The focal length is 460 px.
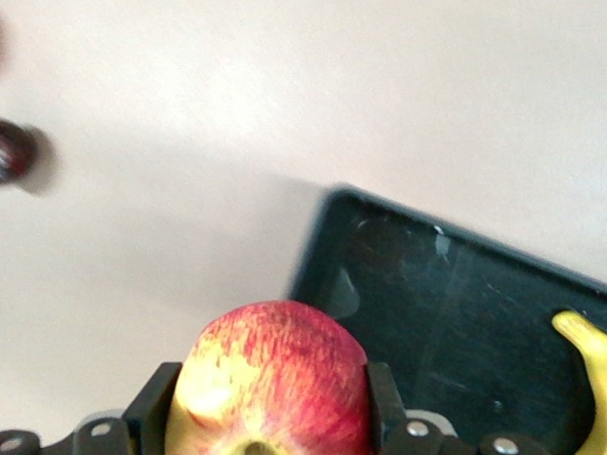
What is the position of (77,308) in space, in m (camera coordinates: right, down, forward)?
(-0.213, 0.077, 0.427)

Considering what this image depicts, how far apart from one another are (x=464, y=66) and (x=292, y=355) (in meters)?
0.265

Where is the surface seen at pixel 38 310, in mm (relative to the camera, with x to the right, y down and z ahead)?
(-258, 81, 439)

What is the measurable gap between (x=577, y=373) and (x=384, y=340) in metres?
0.135

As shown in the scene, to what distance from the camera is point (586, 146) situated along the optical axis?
0.305m

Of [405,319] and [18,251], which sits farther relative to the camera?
[18,251]

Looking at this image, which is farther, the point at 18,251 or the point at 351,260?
the point at 18,251

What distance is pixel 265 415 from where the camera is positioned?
126mm

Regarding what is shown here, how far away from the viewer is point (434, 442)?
10.9cm

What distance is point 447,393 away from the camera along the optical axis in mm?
343

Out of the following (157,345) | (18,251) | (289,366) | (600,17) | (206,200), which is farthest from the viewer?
(18,251)

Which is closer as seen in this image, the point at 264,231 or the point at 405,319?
the point at 405,319

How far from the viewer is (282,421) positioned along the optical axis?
4.97 inches

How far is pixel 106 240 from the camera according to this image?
16.14 inches

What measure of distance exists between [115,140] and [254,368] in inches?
12.83

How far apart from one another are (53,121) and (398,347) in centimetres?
35.9

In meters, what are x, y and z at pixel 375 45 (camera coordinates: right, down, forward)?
(0.053, -0.133, 0.332)

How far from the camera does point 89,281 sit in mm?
419

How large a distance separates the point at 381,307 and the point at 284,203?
111mm

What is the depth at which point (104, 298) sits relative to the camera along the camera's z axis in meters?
0.417

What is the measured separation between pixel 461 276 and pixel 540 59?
0.158 meters

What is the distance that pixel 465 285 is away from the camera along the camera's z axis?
1.087 ft

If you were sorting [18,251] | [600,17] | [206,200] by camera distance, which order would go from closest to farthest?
[600,17] < [206,200] < [18,251]
